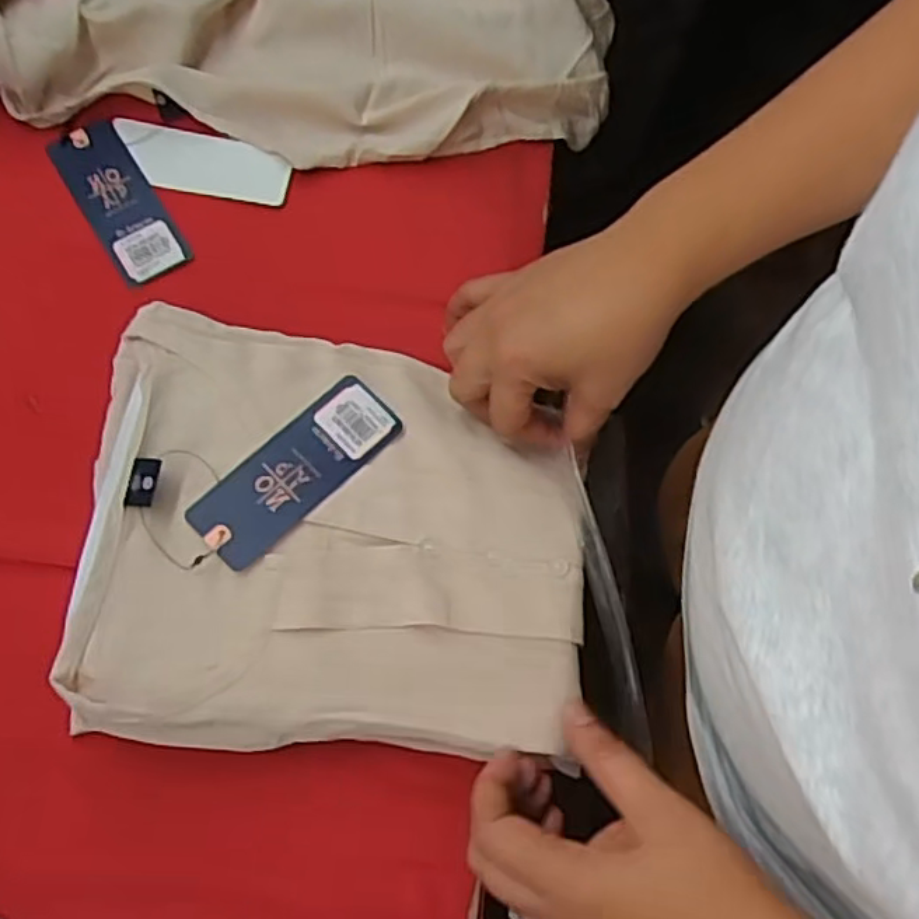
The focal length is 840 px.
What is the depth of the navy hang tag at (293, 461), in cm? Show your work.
Opposite edges: (207, 548), (379, 398)
Real size: about 12.4 cm
Size in pixels = sqrt((379 - 207)^2 + (548 - 398)^2) = 228 px
Depth = focal length * real size / size in pixels = 840 * 12.4 / 228 = 45.7 cm
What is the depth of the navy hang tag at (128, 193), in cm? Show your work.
Opposite edges: (73, 129), (164, 275)
Real size: about 11.0 cm
Size in pixels = sqrt((164 - 73)^2 + (275 - 129)^2) = 172 px
Depth = focal length * real size / size in pixels = 840 * 11.0 / 172 = 53.7 cm
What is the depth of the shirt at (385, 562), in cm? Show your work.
Opposite edges: (76, 569), (583, 569)
Real size: about 27.3 cm
Size in pixels = 583 - 76 = 507 px
Depth = focal length * real size / size in pixels = 840 * 27.3 / 507 = 45.2 cm
